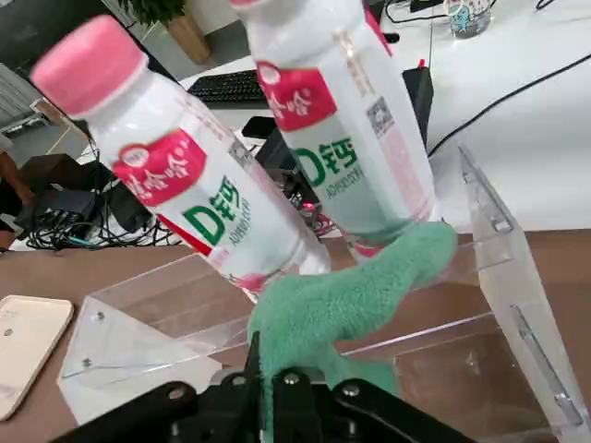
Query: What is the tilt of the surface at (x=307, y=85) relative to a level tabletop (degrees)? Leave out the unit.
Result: 79
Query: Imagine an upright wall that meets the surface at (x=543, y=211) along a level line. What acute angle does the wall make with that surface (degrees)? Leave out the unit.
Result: 90
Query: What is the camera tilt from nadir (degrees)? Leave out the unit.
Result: 46
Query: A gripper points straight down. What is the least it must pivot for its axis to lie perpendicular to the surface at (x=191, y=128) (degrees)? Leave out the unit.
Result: 78
